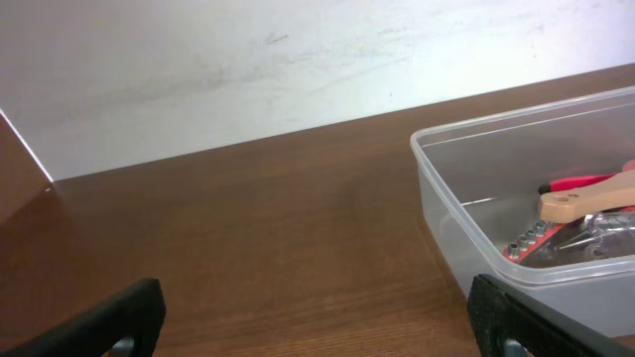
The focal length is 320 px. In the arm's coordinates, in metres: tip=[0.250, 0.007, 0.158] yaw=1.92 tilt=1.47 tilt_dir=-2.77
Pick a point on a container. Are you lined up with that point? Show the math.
Container: pixel (488, 158)
Going straight down, the gripper lands: below the picture
Gap right in the picture ≈ 0.159 m
Gap up in the picture ≈ 0.232 m
Picture right, in the arm's axes = (cos(yaw), sin(yaw)) = (cos(1.92), sin(1.92)) = (-0.342, 0.940)
Picture up, in the arm's axes = (-sin(yaw), cos(yaw)) = (-0.940, -0.342)
Move = gap right × picture right + gap up × picture up = 0.159 × (-0.342, 0.940) + 0.232 × (-0.940, -0.342) = (-0.272, 0.070) m
Goal = tip + move = (0.250, 0.007) + (-0.272, 0.070) = (-0.022, 0.077) m
Distance to move = √((-0.272)² + 0.070²) = 0.281 m
Lined up (within 0.02 m)? 0.281 ≥ 0.02, so no
